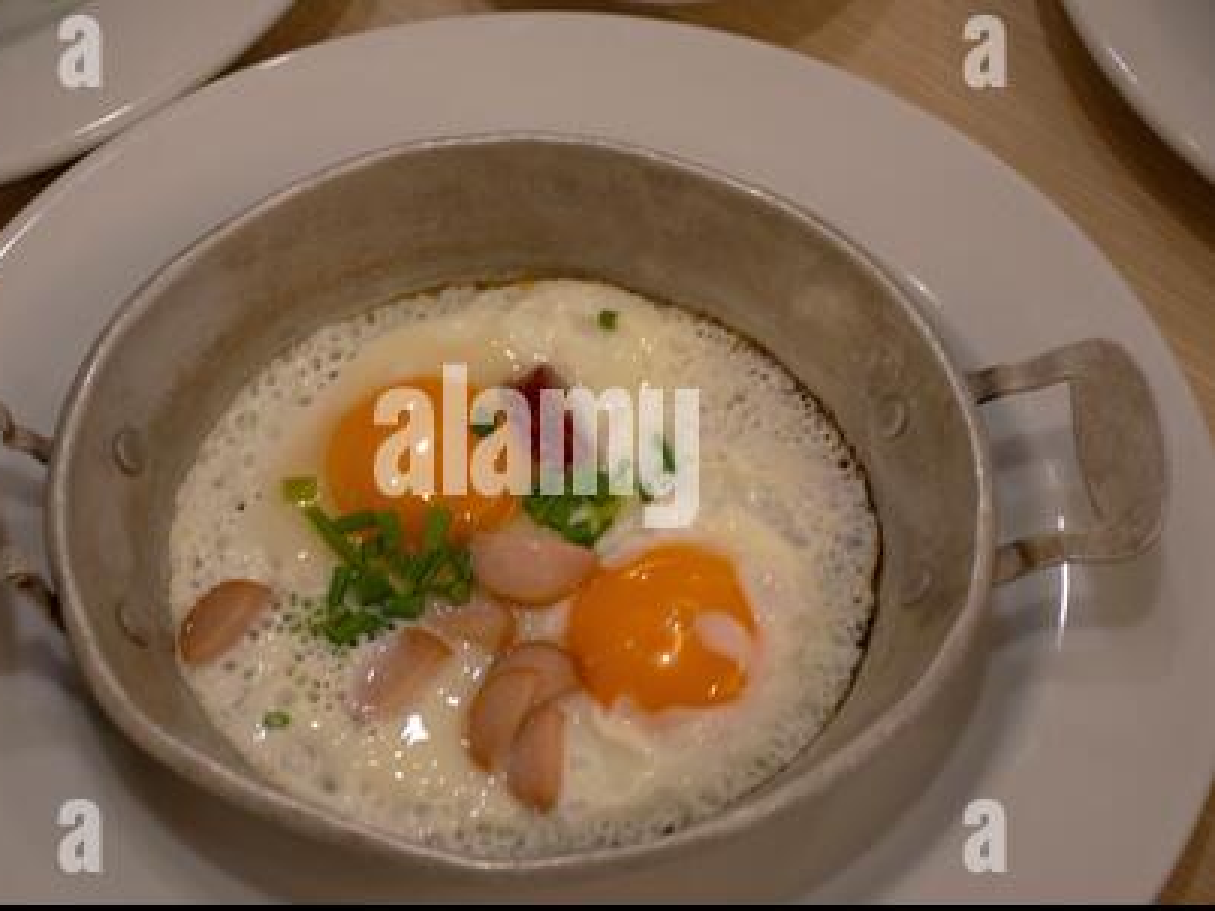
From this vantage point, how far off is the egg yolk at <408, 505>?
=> 454mm
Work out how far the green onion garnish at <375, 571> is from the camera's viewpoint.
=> 446mm
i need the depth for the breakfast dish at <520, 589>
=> 442mm
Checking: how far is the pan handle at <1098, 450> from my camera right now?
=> 417mm
